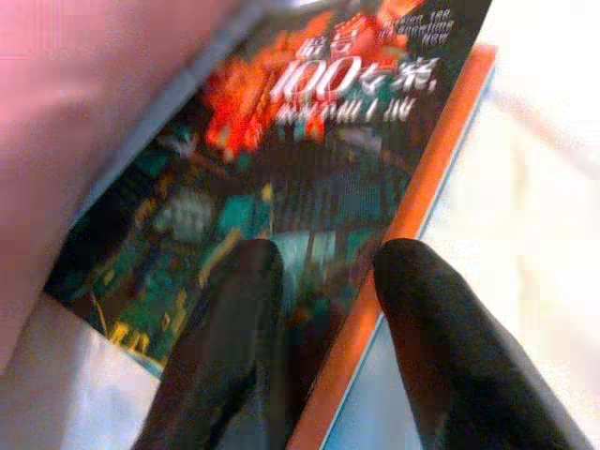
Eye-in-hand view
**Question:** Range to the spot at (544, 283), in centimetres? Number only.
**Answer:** 11.6

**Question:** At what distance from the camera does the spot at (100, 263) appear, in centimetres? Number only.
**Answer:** 14.0

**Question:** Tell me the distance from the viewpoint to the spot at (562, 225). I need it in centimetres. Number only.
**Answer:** 12.5

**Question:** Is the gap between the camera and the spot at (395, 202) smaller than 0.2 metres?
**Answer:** yes

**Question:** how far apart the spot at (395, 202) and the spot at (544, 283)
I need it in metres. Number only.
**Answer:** 0.052

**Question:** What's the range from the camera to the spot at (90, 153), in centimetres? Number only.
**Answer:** 13.6

